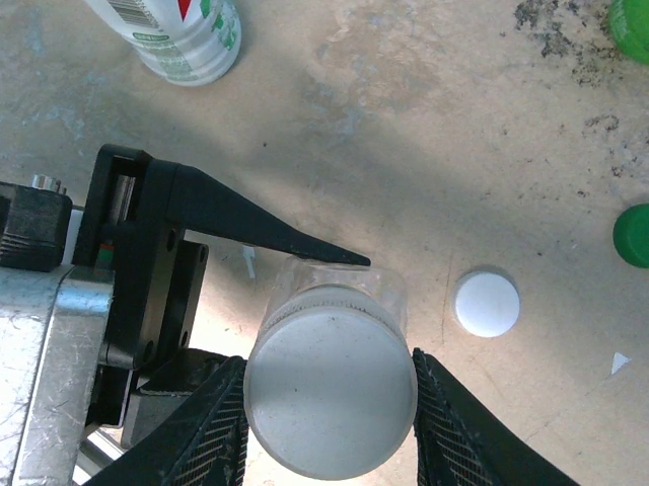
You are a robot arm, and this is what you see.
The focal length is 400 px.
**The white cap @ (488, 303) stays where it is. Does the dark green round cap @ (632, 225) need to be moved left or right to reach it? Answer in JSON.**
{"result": "left"}

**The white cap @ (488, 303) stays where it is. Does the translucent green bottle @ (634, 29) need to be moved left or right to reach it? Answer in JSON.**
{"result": "left"}

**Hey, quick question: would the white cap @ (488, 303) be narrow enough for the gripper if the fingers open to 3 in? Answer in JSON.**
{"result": true}

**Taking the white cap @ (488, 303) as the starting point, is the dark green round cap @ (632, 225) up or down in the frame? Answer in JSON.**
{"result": "up"}

